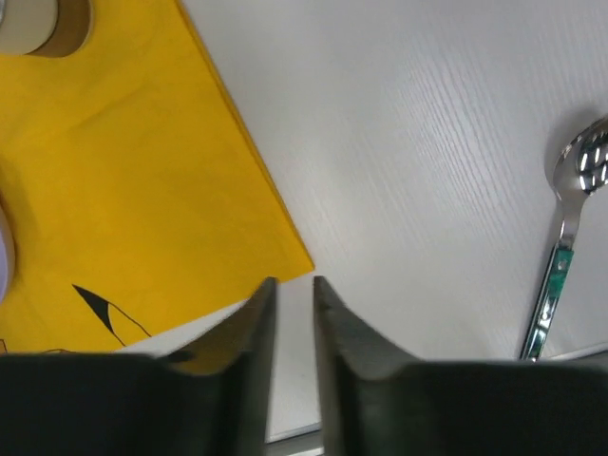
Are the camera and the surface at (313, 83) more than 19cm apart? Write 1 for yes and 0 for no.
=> 1
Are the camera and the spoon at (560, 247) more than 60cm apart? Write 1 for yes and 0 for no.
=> 0
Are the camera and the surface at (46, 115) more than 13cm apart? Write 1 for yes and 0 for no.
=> 1
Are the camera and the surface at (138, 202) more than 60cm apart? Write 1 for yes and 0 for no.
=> 0
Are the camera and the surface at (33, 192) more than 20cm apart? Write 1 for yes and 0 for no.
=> 1
